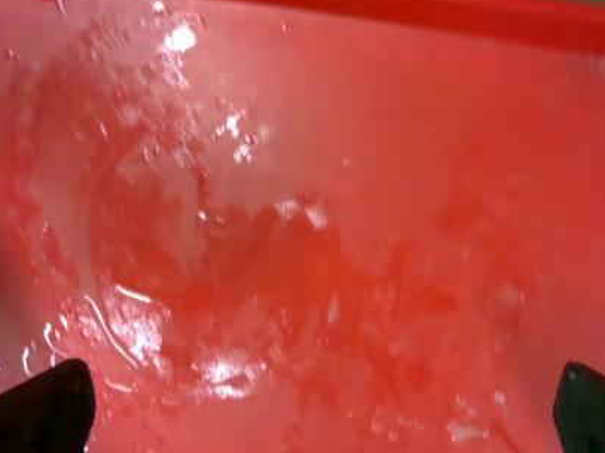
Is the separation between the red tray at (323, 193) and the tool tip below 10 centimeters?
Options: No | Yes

No

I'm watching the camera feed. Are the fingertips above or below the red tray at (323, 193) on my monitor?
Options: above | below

below

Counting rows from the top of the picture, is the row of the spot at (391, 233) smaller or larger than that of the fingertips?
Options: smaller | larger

smaller

